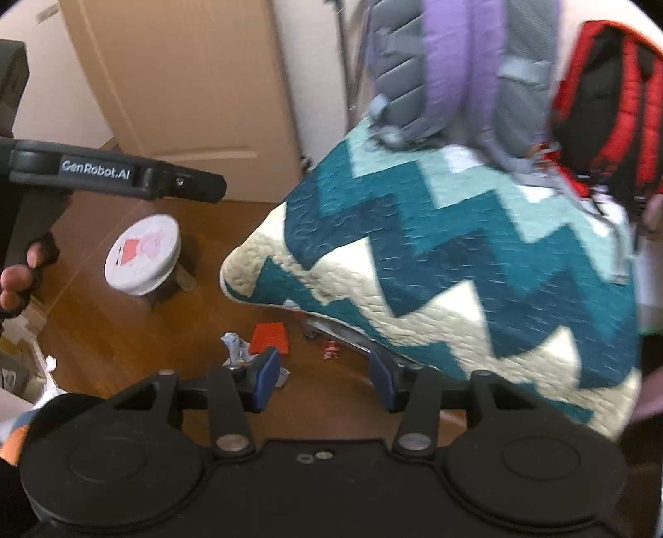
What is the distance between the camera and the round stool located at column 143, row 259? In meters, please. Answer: 0.727
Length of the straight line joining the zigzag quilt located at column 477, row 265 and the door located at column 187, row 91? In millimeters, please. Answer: 878
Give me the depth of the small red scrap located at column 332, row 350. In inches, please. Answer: 27.8
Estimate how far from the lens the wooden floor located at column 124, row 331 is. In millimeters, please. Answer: 828
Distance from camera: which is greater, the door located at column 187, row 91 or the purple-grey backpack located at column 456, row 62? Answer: door
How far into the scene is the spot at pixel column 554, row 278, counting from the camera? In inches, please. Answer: 13.3
